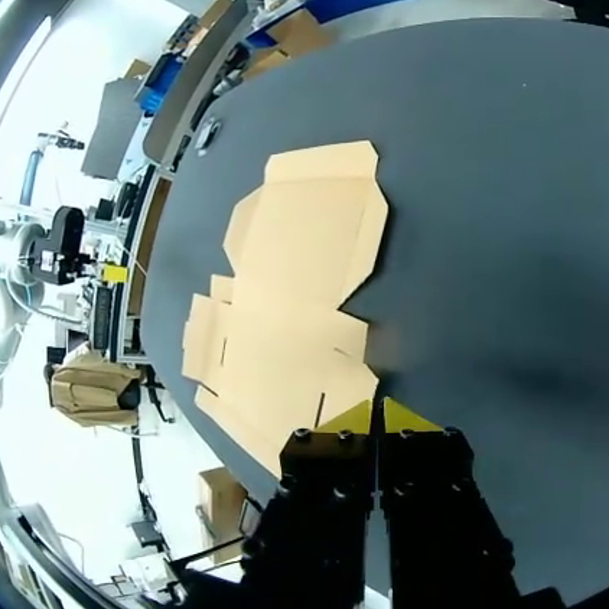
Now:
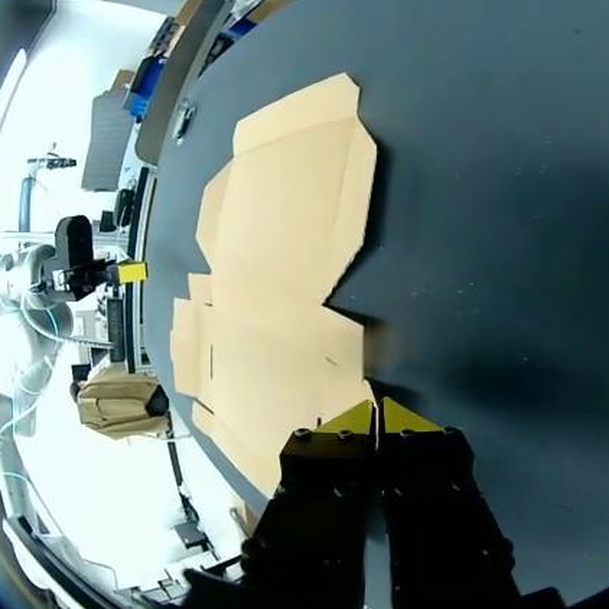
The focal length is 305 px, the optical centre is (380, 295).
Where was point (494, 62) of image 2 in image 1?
[475, 155]
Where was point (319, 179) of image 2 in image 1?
[341, 220]
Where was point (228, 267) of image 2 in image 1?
[251, 274]
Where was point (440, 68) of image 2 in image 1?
[438, 153]
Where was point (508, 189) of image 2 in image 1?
[469, 247]
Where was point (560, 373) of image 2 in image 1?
[492, 363]
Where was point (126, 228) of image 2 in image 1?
[125, 220]
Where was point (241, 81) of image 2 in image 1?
[272, 114]
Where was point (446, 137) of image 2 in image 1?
[435, 207]
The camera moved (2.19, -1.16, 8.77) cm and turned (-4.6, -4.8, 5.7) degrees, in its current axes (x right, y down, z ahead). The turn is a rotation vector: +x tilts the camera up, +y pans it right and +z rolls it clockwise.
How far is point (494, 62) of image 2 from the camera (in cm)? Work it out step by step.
Match in image 1: (475, 155)
Lens distortion: too large to triangulate
Depth ≈ 13.2 cm
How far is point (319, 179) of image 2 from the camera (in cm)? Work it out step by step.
Match in image 1: (341, 220)
Lens distortion: too large to triangulate
Depth ≈ 21.0 cm
